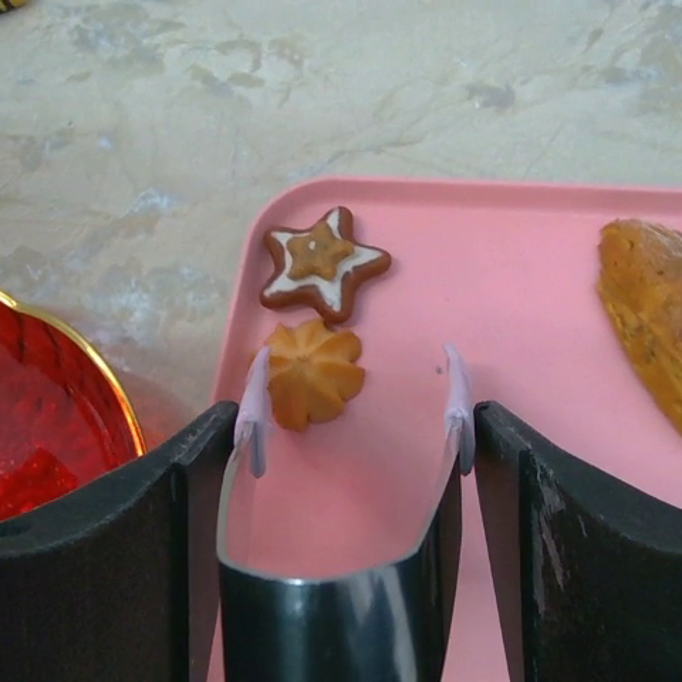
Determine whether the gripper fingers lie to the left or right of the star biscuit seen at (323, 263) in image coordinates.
right
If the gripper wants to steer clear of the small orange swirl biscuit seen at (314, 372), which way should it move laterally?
right
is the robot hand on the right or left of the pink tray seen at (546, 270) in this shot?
left
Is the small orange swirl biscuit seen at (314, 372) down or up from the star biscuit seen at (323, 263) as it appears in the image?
down
